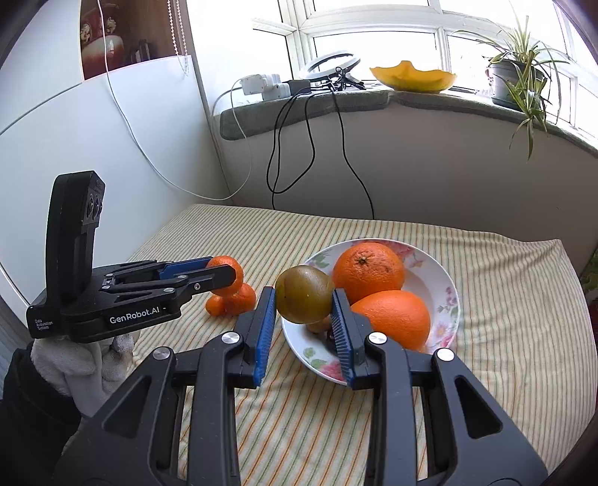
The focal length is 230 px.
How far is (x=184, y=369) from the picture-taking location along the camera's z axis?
62 millimetres

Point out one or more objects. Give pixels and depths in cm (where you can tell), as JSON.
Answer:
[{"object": "yellow dish", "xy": [413, 79], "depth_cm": 31.0}, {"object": "green-brown round fruit", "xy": [304, 294], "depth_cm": 10.7}, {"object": "ring light", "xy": [331, 67]}, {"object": "potted plant", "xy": [518, 79]}]

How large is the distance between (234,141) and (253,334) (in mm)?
566

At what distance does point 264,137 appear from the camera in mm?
506

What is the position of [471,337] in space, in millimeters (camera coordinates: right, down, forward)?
(176, 104, 173)

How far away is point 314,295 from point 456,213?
0.465m

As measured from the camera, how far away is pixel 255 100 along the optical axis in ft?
1.834

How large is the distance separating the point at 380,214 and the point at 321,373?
0.418 meters

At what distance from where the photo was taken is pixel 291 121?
452mm

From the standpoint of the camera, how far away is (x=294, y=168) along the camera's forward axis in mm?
515

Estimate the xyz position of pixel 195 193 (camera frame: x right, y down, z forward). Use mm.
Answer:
(-280, -114, 561)

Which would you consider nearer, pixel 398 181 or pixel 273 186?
pixel 398 181

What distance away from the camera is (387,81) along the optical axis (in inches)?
14.07

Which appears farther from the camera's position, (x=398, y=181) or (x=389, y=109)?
(x=398, y=181)

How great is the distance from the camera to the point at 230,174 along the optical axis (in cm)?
62.1

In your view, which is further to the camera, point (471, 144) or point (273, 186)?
point (273, 186)

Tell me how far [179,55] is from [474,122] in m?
0.688

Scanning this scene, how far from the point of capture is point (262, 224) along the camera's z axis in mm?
401
